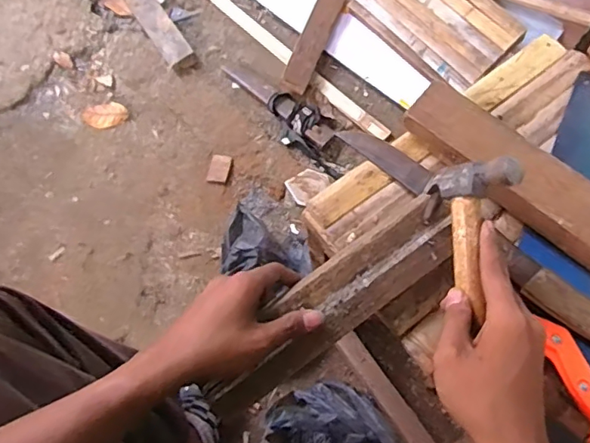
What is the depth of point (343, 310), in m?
0.44
